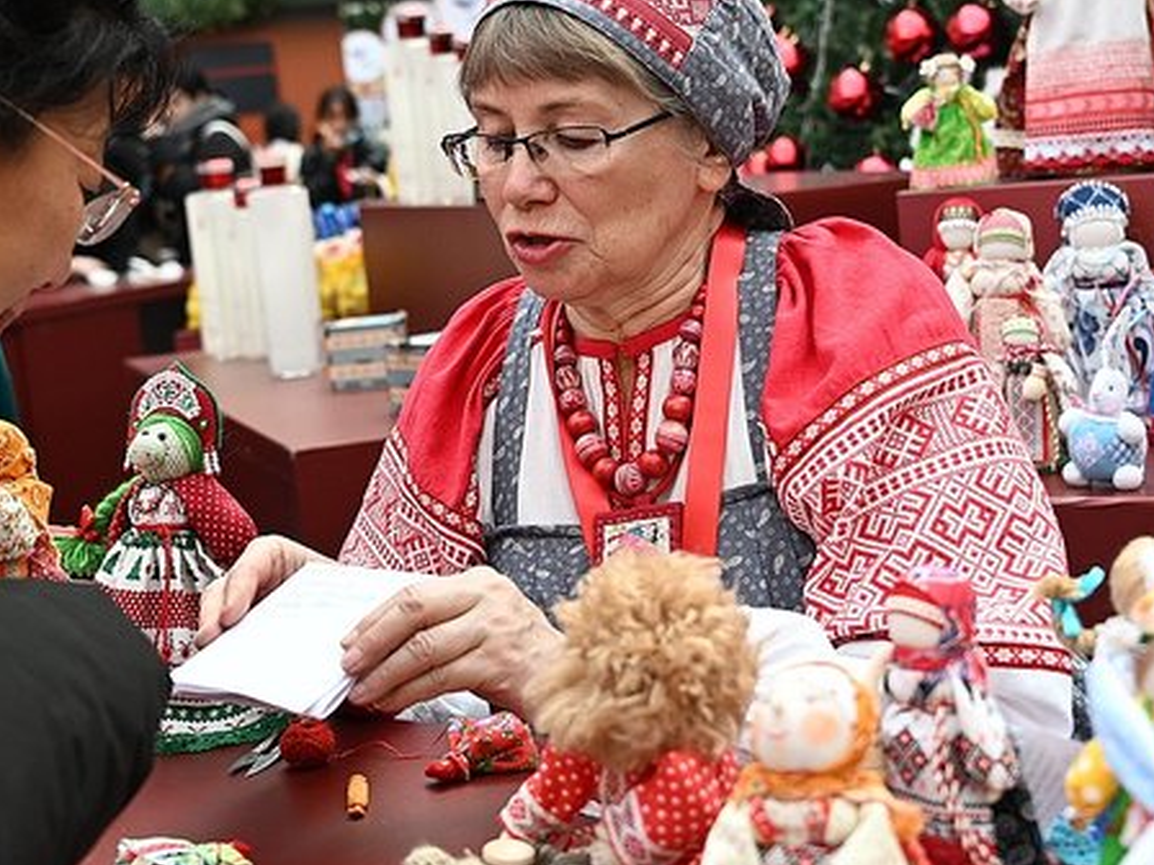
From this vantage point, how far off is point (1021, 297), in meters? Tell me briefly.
Somewhere near 2.05 metres.

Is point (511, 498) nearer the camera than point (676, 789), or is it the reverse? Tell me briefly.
Looks like point (676, 789).

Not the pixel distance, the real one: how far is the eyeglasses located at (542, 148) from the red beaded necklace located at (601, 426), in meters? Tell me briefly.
Just about 0.18 metres.

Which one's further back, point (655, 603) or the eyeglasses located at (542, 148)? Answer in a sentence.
I'd go with the eyeglasses located at (542, 148).

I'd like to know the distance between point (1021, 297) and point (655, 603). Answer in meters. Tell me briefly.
Approximately 1.08 metres.

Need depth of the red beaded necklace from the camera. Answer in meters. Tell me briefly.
1.45 metres from the camera.

